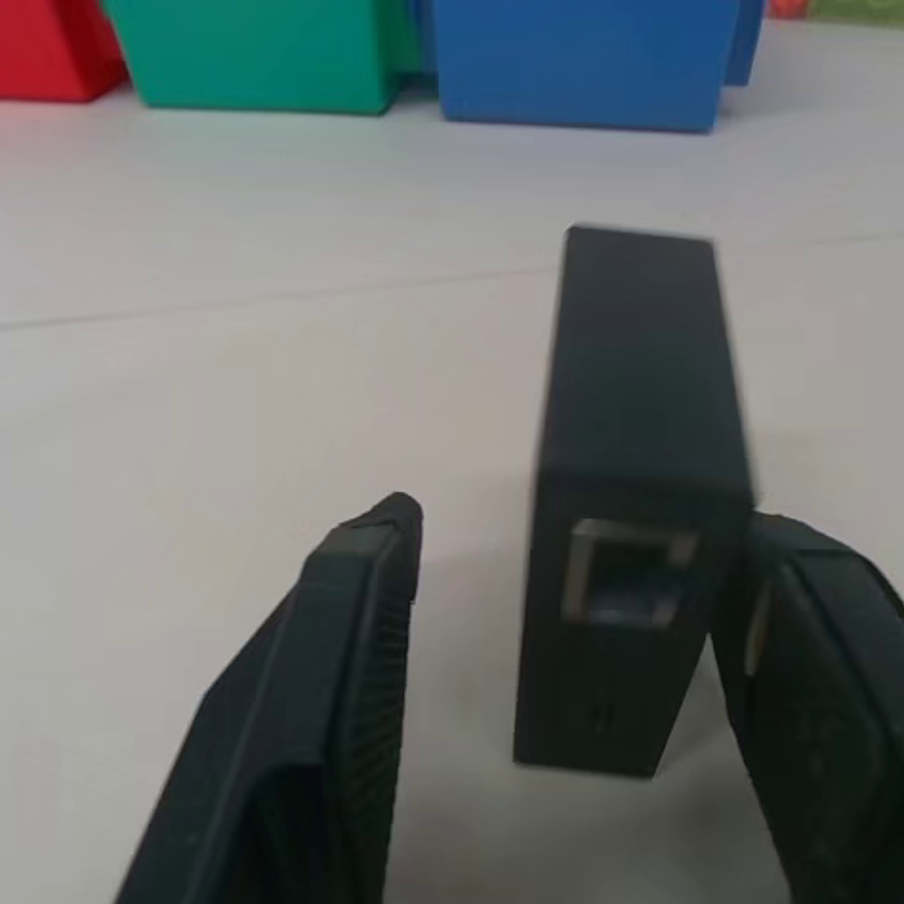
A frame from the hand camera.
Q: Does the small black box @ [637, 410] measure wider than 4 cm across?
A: No.
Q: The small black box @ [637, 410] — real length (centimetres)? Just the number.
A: 7.6
